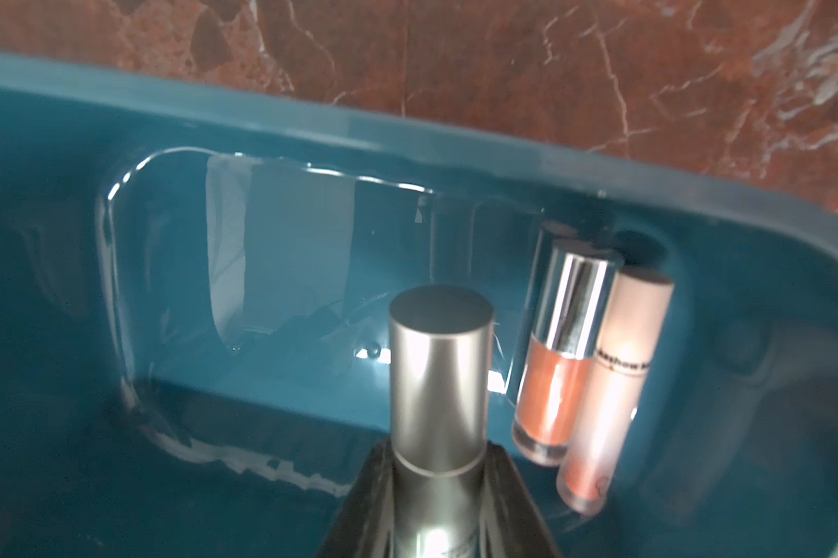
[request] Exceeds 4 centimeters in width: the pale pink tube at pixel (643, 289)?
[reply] no
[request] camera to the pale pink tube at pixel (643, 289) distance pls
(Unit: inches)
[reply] 4.4 inches
